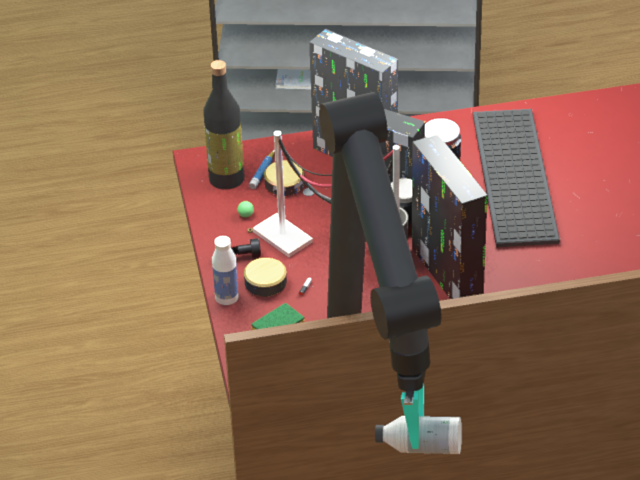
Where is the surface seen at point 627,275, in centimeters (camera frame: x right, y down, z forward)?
(55.6, 6.4, 363.7)

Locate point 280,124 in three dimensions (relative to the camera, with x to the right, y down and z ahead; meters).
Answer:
(-0.109, -0.319, 5.562)

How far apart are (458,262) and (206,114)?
0.641 metres

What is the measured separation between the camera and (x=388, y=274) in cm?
318.8

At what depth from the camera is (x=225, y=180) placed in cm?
424.5

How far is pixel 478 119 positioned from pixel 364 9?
91.9 centimetres

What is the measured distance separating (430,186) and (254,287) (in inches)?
16.07

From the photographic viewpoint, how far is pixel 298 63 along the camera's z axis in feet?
17.361

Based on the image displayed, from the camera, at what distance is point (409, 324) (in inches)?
124.74

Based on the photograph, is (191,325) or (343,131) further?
(191,325)

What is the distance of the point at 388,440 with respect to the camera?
10.992ft

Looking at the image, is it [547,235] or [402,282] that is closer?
[402,282]

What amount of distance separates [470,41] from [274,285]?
156.5 cm

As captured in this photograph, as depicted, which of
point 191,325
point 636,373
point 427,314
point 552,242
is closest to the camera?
point 427,314

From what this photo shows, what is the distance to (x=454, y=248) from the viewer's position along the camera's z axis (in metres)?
3.885

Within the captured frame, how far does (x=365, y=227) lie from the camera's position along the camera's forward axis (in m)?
3.225

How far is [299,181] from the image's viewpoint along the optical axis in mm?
4227
